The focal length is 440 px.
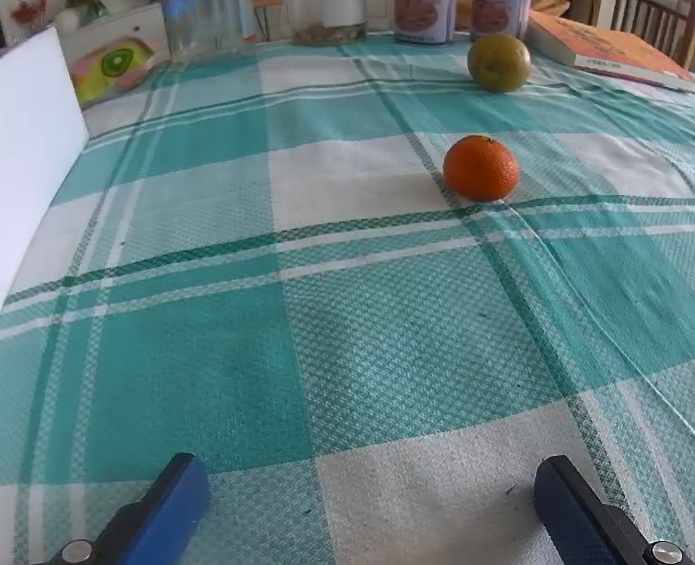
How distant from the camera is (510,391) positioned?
12.2cm

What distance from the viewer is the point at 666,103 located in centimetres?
33.0

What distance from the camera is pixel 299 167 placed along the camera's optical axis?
21.6cm

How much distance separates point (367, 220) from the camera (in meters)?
0.182

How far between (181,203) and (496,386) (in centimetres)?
16.3

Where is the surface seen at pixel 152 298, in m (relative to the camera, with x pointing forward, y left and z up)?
(0.157, 0.075, -0.005)

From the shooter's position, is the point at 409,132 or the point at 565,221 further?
the point at 409,132

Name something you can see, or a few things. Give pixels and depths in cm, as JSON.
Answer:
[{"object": "orange mandarin", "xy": [480, 168], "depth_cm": 17.9}, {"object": "orange book", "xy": [608, 49], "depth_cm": 37.3}, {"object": "fruit-print box", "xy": [115, 65], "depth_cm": 33.1}, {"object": "yellow-green citrus fruit", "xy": [499, 62], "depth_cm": 27.2}]

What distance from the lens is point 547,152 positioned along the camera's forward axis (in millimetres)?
229

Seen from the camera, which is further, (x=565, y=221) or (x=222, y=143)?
(x=222, y=143)

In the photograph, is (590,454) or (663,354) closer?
(590,454)

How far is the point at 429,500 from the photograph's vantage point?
3.96 inches

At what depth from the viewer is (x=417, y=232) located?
6.93 inches

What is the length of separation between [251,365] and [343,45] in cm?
36.2

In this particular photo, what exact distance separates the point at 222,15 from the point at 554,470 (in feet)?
1.426

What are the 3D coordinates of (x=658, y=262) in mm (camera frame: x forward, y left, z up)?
(164, -141, 14)

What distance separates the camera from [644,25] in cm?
143.5

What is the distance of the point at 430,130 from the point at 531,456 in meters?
0.194
